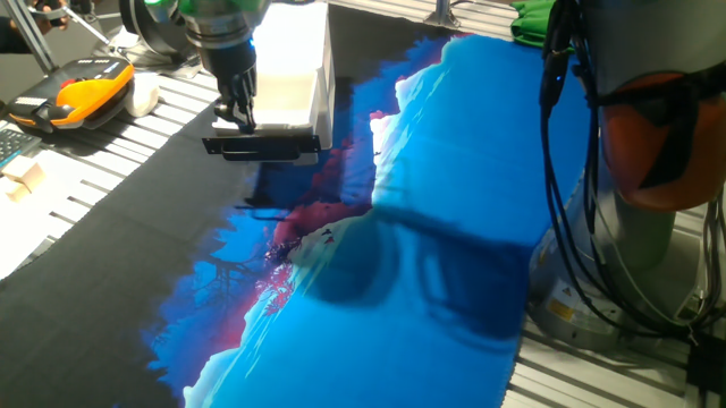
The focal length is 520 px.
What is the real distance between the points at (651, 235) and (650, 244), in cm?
1.1
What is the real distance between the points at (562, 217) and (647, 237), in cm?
10.9
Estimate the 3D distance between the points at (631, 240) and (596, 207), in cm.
5.7
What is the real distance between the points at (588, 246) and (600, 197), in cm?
6.4
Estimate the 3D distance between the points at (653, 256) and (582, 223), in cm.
9.0
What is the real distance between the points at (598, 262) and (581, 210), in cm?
7.0
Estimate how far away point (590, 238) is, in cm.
66.7
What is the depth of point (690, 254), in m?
0.662
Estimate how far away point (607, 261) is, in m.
0.656
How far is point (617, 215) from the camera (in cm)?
65.4
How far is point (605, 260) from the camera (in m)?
0.658
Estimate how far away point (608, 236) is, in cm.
65.4
